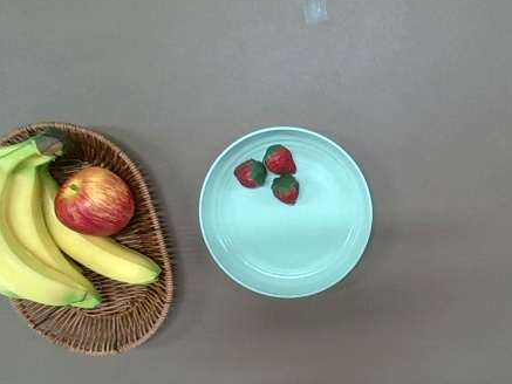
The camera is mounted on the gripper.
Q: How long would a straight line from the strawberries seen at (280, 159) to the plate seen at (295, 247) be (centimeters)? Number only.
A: 10.9
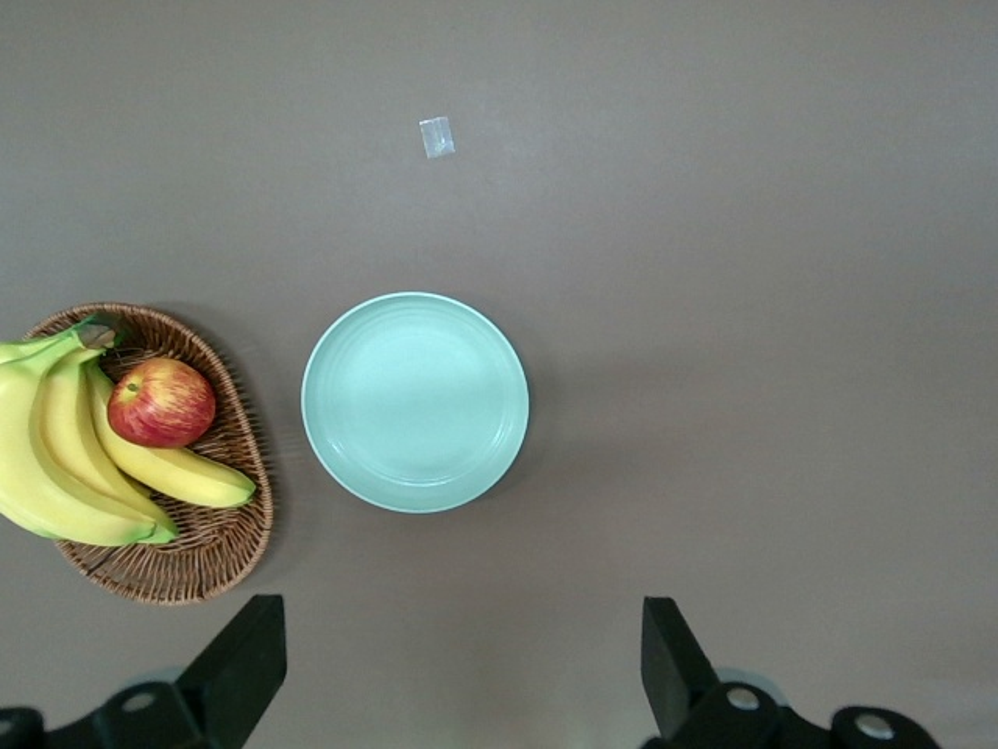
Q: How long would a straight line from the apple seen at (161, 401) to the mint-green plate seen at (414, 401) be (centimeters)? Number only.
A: 20.1
